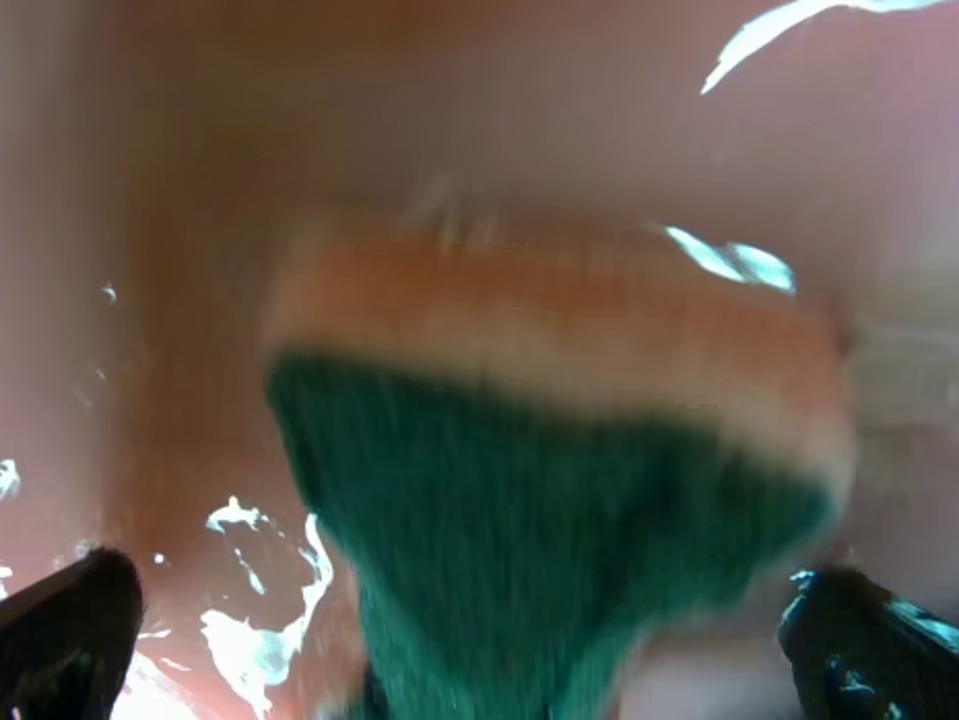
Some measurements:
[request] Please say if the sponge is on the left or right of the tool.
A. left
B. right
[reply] B. right
